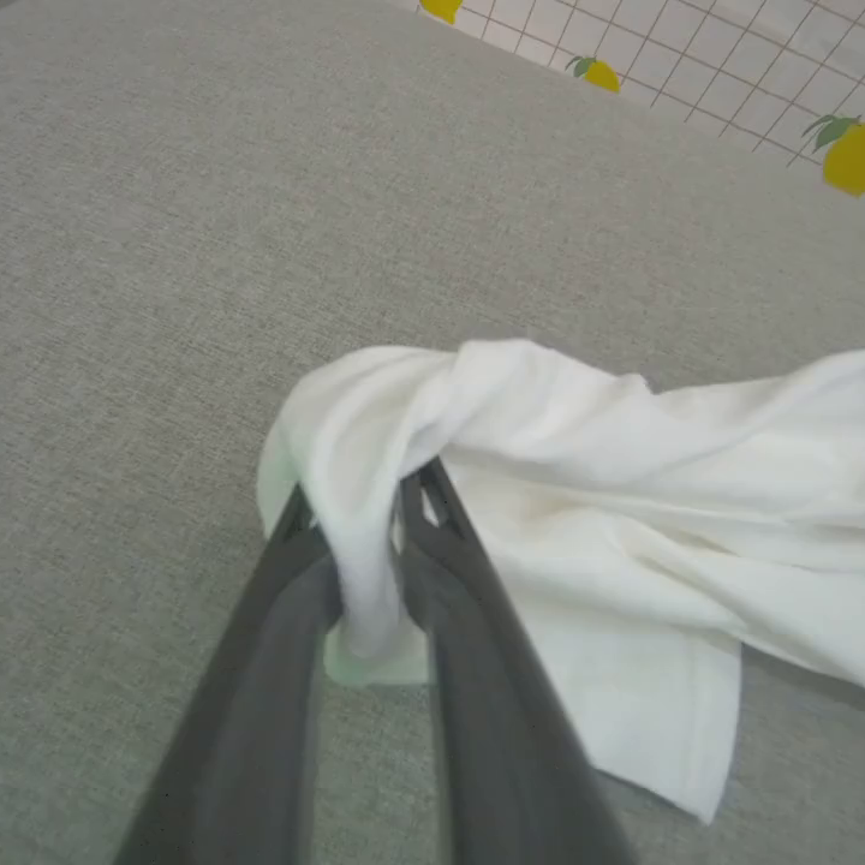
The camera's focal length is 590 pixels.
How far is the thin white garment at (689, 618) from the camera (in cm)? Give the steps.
Physical size ≈ 11.2 cm
Edges: (685, 808), (695, 387)
Size in the image = √((695 − 685)² + (808 − 387)²) = 421 px
Depth = focal length × physical size ÷ size in the image = 590 × 11.2 ÷ 421 = 15.7 cm
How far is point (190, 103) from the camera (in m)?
0.266
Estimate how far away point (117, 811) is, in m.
0.129
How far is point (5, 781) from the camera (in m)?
0.129
